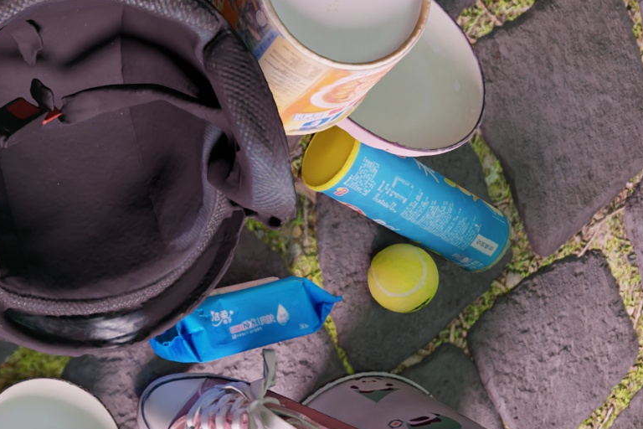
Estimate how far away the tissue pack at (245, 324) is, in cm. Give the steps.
Opposite edges: (151, 347), (339, 296)
True size across the view: about 16.1 cm
Size in pixels = sqrt((339 - 151)^2 + (347 - 296)^2) = 195 px
Focal length: about 770 px
Distance = focal length * true size / size in pixels = 770 * 16.1 / 195 = 63.6 cm
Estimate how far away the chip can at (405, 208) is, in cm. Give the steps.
Opposite edges: (307, 145), (507, 249)
True size across the view: about 20.9 cm
Size in pixels = sqrt((507 - 307)^2 + (249 - 145)^2) = 225 px
Distance = focal length * true size / size in pixels = 770 * 20.9 / 225 = 71.5 cm
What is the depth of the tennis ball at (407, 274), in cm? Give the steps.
Opposite edges: (367, 278), (439, 278)
True size across the view: about 6.8 cm
Size in pixels = 439 - 367 = 72 px
Distance = focal length * true size / size in pixels = 770 * 6.8 / 72 = 72.7 cm
